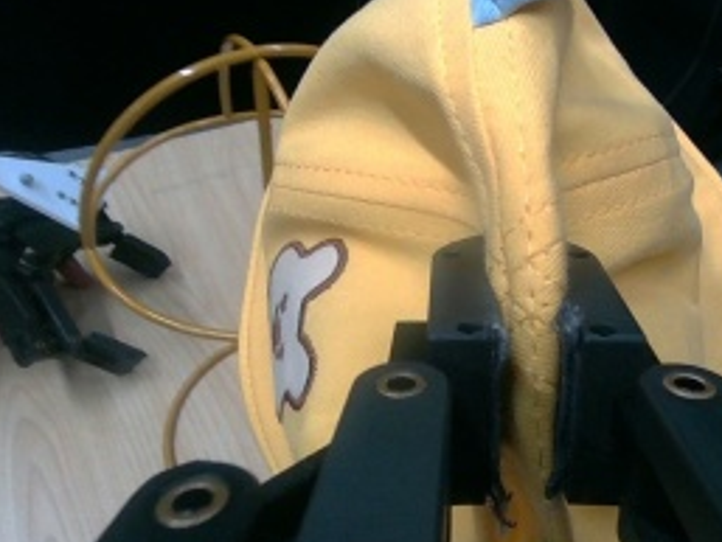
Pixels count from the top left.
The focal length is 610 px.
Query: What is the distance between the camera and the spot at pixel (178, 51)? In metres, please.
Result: 1.453 m
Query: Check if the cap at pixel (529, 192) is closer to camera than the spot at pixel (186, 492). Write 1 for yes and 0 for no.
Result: 0
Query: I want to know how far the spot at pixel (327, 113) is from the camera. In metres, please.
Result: 0.145 m
